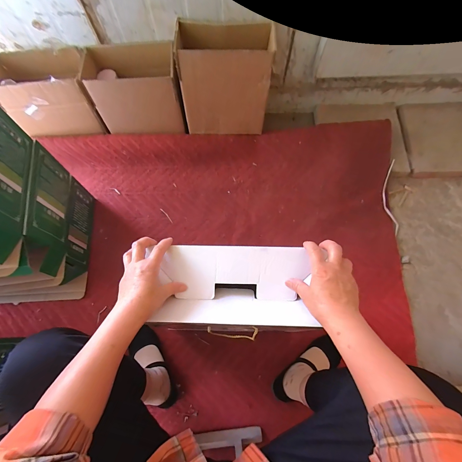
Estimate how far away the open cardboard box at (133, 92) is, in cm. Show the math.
Edges: (82, 83), (179, 83)
Actual size ≈ 31.2 cm
Apparent size = 179 - 82 = 97 px
Focal length ≈ 240 px
Depth = focal length × actual size / apparent size = 240 × 31.2 / 97 = 77.2 cm
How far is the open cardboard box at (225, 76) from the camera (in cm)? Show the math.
Edges: (225, 24), (225, 134)
Actual size ≈ 35.1 cm
Apparent size = 134 - 24 = 110 px
Depth = focal length × actual size / apparent size = 240 × 35.1 / 110 = 76.6 cm
